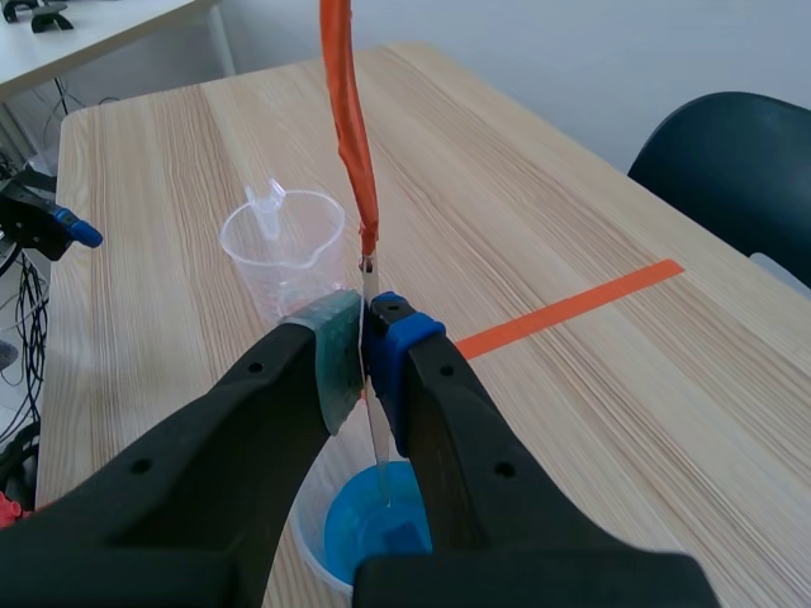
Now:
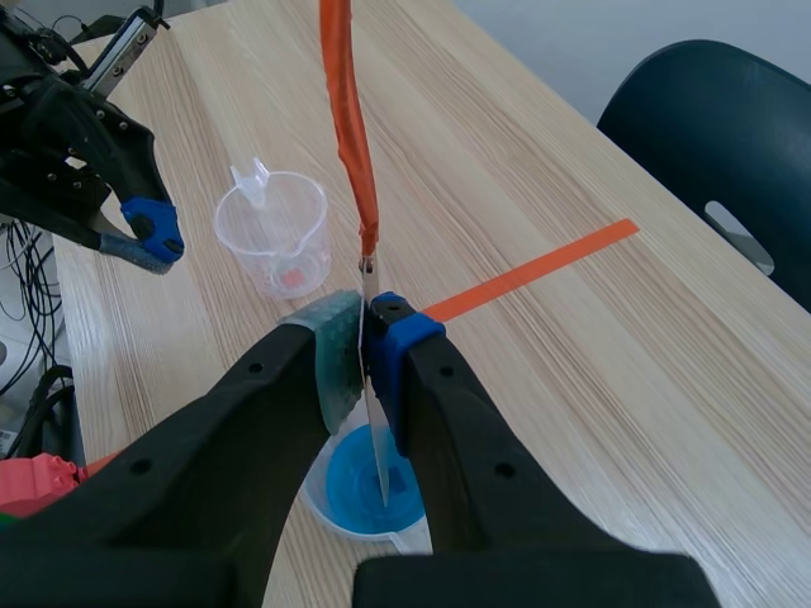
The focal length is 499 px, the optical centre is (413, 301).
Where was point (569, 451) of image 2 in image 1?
[628, 511]
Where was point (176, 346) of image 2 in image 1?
[165, 376]
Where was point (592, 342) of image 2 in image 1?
[644, 385]
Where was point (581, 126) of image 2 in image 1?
[612, 175]
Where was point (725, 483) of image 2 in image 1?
out of view
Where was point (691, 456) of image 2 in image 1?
[784, 523]
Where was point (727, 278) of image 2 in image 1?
[792, 320]
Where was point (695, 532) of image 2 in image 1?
out of view
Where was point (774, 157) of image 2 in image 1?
out of view
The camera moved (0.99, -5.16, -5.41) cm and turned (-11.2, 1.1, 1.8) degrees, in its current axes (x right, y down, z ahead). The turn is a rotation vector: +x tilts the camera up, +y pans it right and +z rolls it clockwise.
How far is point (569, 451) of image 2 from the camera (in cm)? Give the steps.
In image 1: (628, 511)
Lens distortion: small
With the camera's turn undone = (628, 511) rotated by (11.2, -1.1, -1.8) degrees = (609, 396)
Shift in y = 396 - 451 = -55 px
Pixels from centre = 396 - 301 = 95 px
Depth = (focal length · move down - pixels from centre · move ahead) / shift = (499 · (-5.16) - 95 · (-5.41)) / (-55) = (-2574.84 - (-513.95)) / (-55) = -2060.89 / (-55) = 37.5 cm
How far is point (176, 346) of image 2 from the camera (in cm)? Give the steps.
In image 1: (165, 376)
Lens distortion: small
With the camera's turn undone = (165, 376) rotated by (11.2, -1.1, -1.8) degrees = (157, 286)
Shift in y = 286 - 346 = -60 px
Pixels from centre = 286 - 301 = -15 px
Depth = (focal length · move down - pixels from centre · move ahead) / shift = (499 · (-5.16) - (-15) · (-5.41)) / (-60) = (-2574.84 - 81.15) / (-60) = -2655.99 / (-60) = 44.3 cm
